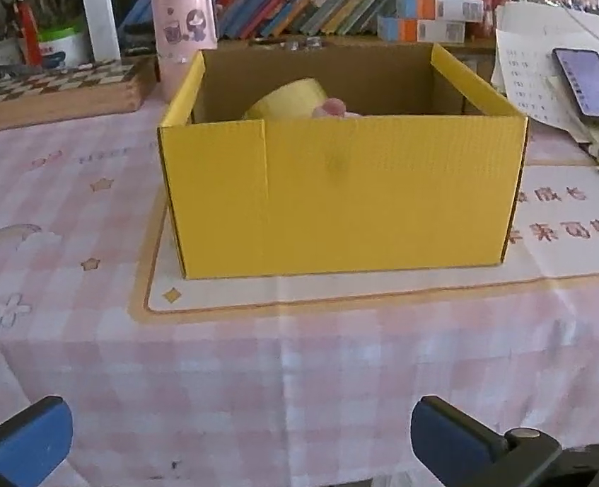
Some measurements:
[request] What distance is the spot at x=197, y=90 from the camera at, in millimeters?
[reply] 442 mm
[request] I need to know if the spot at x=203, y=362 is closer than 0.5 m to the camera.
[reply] Yep
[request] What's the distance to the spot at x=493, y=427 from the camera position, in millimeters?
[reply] 399 mm
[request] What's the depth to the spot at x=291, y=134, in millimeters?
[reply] 318 mm
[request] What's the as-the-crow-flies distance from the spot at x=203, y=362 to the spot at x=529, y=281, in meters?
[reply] 0.244 m
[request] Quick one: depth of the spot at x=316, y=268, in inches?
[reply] 14.9 in
